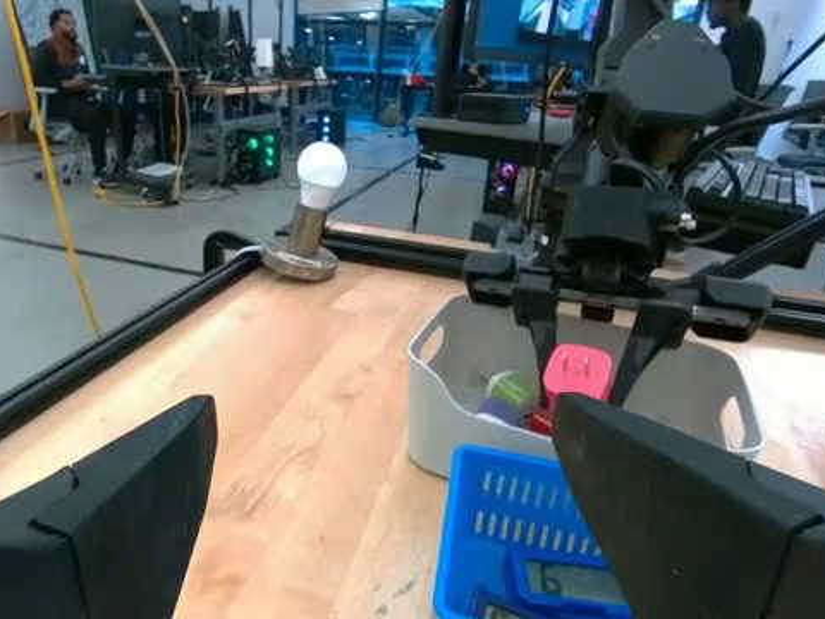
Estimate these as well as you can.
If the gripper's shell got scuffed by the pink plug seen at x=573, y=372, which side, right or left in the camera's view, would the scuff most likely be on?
right
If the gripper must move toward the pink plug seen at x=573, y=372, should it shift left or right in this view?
right
